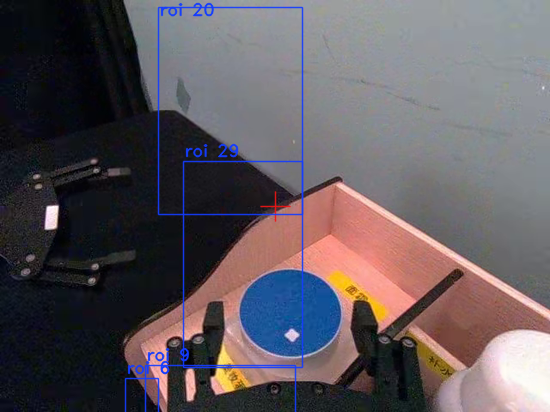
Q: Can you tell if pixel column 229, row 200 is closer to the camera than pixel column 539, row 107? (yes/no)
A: no
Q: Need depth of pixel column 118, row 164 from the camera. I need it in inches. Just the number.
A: 22.0
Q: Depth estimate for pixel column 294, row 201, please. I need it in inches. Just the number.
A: 9.6
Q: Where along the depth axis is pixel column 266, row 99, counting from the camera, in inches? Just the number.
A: 17.8
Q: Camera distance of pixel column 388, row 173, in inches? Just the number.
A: 13.4
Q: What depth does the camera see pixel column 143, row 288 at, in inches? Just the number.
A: 14.1
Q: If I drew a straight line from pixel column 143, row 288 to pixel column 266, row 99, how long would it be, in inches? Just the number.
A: 11.1
